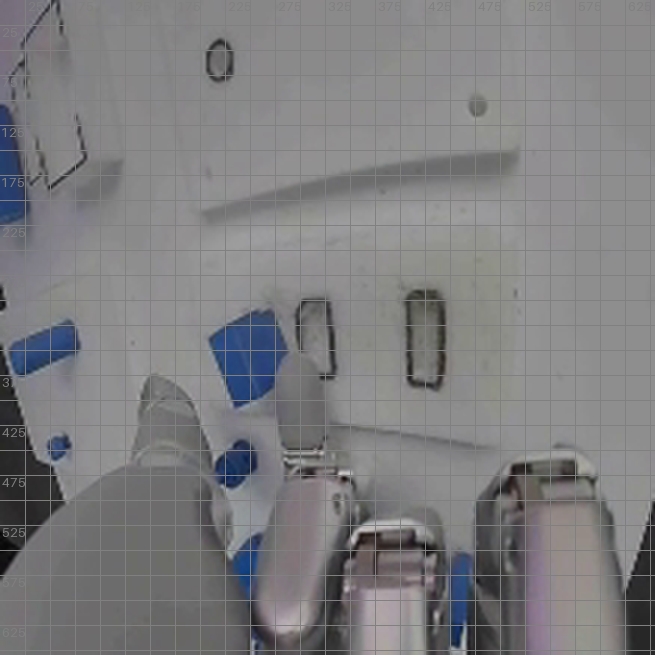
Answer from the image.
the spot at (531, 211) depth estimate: 11 cm
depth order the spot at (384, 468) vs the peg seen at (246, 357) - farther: The spot at (384, 468)
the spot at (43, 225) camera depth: 21 cm
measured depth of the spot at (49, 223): 21 cm
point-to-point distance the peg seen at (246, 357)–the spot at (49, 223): 17 cm
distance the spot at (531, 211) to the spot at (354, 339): 6 cm
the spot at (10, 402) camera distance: 28 cm
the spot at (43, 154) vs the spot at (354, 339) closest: The spot at (354, 339)
